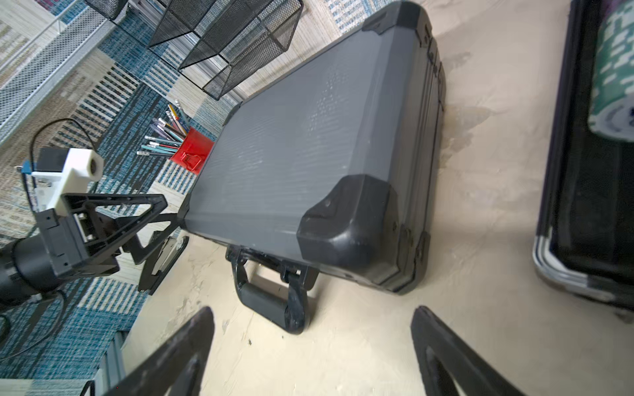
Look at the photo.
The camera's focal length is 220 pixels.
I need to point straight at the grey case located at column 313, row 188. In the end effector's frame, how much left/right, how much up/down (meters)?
Move 0.001 meters left and 0.025 meters up.
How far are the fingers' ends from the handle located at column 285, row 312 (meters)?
Estimated at 0.141 meters.
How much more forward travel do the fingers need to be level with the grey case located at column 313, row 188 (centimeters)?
Approx. 7.5 centimeters.
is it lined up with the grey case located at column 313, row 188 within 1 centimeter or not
no
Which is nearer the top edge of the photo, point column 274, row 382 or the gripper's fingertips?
The gripper's fingertips are closer to the top edge than point column 274, row 382.
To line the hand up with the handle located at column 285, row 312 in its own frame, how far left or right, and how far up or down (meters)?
Move the gripper 0.030 meters left and 0.107 meters down.
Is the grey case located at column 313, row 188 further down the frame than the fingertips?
No.
